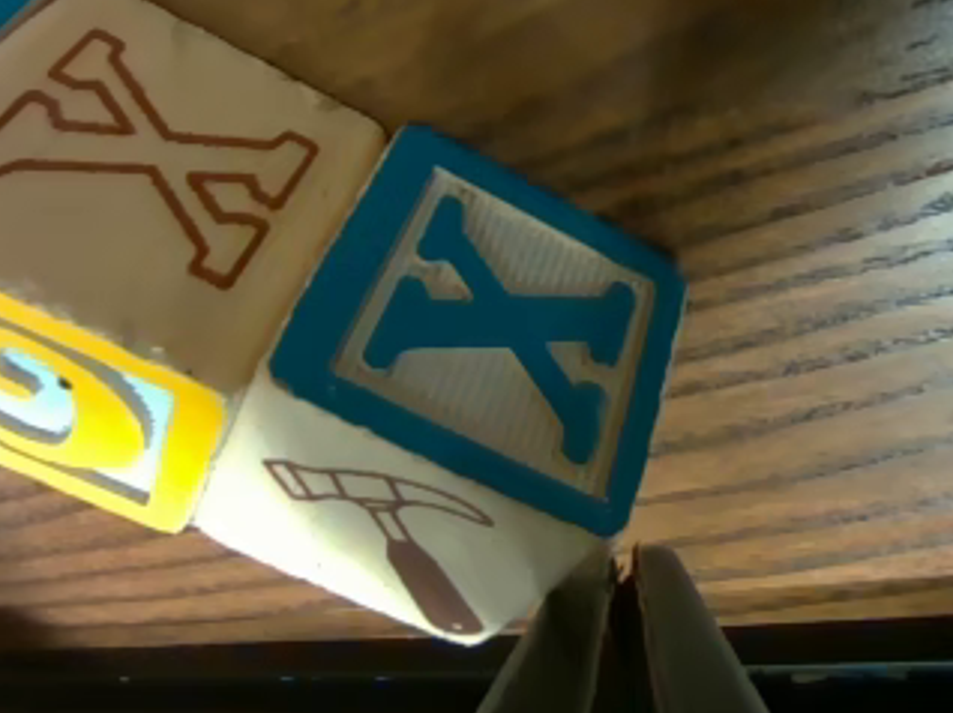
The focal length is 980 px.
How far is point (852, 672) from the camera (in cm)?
13.5
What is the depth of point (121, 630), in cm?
21.4
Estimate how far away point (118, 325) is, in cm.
6.9
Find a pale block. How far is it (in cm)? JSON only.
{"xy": [427, 480], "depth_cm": 7.4}
